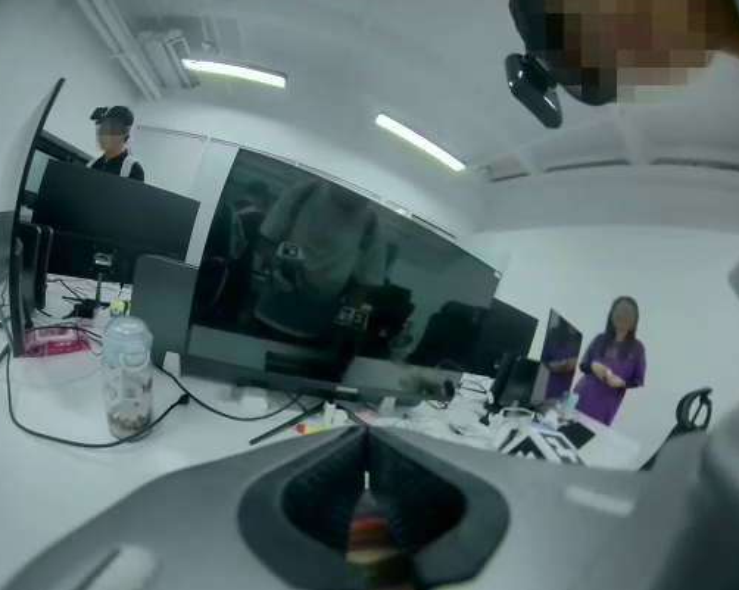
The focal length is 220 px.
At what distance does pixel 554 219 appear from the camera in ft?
7.81

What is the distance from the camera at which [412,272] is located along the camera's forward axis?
429mm

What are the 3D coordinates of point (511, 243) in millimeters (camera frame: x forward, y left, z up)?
(2864, -2008, 758)

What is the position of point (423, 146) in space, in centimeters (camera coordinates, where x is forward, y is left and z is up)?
(228.6, -61.6, 169.8)

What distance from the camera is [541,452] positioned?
0.487ft

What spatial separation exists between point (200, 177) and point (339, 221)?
291.9 centimetres

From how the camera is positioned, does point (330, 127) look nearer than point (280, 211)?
No

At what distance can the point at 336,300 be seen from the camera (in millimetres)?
380

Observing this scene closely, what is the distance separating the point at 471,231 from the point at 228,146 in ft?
12.24

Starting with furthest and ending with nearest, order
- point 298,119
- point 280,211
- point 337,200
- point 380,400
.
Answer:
point 298,119
point 380,400
point 337,200
point 280,211

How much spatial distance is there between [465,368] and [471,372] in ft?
1.40

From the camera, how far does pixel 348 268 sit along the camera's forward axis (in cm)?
37.9

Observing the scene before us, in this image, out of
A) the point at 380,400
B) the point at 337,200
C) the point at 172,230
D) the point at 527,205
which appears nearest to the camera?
the point at 337,200

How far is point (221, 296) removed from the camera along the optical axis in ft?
1.01

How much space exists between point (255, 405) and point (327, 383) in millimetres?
157

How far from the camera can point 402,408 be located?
2.023 ft

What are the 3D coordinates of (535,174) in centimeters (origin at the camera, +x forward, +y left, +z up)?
(274.5, -247.9, 185.5)

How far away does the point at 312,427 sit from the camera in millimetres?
394

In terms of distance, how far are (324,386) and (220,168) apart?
2.99 metres

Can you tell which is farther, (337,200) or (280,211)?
(337,200)

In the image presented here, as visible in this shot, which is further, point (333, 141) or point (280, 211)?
point (333, 141)

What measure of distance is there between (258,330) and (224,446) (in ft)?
0.67

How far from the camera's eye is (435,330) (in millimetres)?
475
